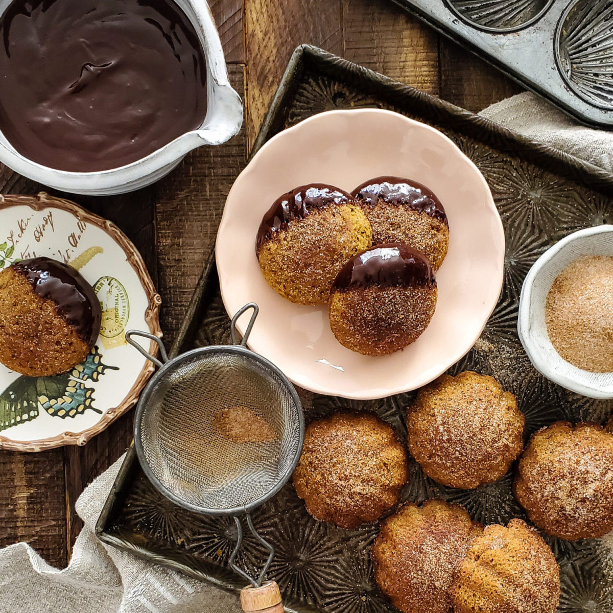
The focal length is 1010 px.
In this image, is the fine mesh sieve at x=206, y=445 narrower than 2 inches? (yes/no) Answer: no
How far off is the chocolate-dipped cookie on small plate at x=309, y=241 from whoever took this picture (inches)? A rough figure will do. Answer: Measured from the camera, the chocolate-dipped cookie on small plate at x=309, y=241 is 24 inches away.
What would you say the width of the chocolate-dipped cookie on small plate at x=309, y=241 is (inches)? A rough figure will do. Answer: The chocolate-dipped cookie on small plate at x=309, y=241 is roughly 3 inches across.
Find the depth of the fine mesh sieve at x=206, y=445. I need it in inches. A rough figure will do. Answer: The camera is separated from the fine mesh sieve at x=206, y=445 by 25 inches.
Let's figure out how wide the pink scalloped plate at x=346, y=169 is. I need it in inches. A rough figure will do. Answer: The breadth of the pink scalloped plate at x=346, y=169 is about 7 inches.
